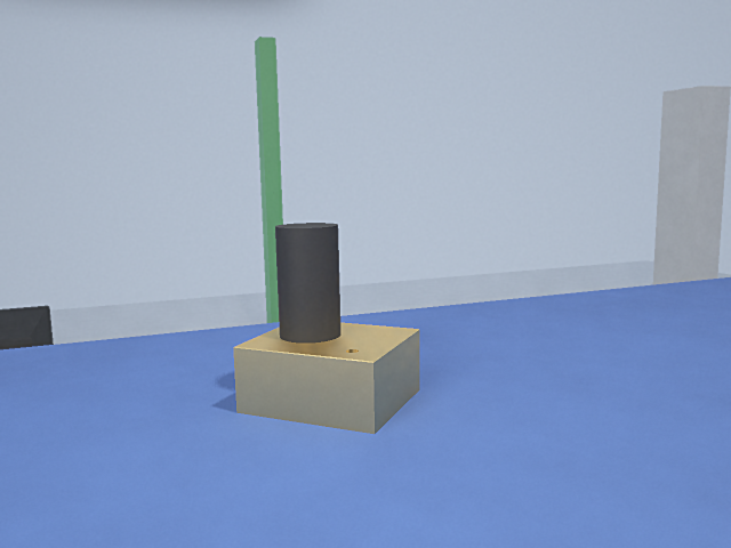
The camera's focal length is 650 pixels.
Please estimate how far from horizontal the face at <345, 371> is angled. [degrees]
90
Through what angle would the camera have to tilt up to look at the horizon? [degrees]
9
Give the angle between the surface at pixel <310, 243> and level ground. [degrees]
90
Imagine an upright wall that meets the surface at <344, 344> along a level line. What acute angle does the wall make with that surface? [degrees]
89
